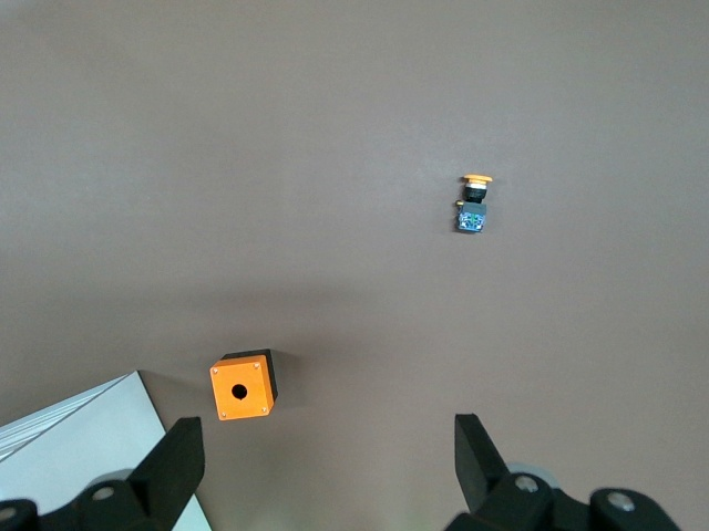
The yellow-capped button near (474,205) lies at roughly 0.588 meters from the camera.
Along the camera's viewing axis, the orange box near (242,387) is 0.605 meters out.
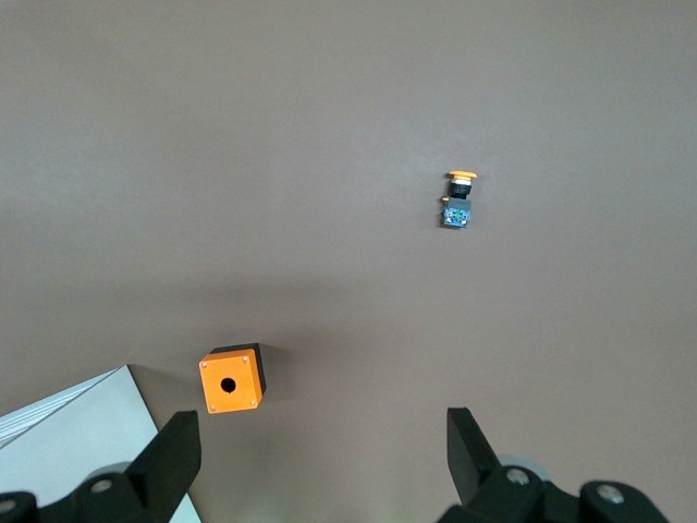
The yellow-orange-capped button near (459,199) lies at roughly 0.588 meters from the camera.
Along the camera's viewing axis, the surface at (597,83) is 0.593 meters out.
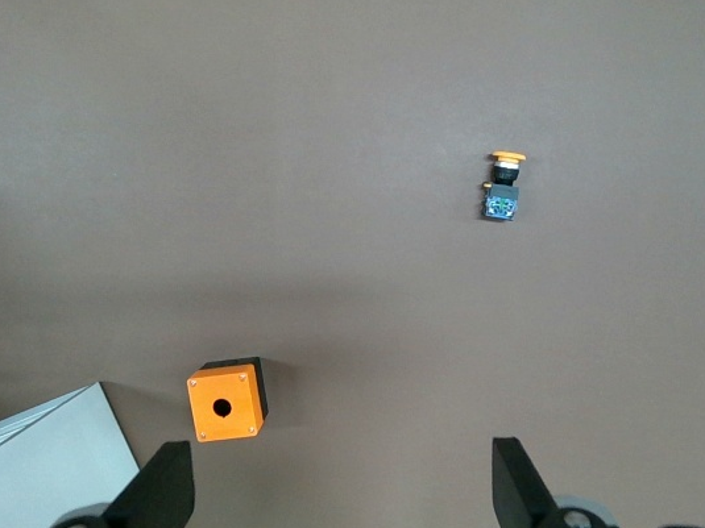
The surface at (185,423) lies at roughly 0.670 meters from the camera.
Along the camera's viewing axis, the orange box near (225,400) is 0.610 meters out.
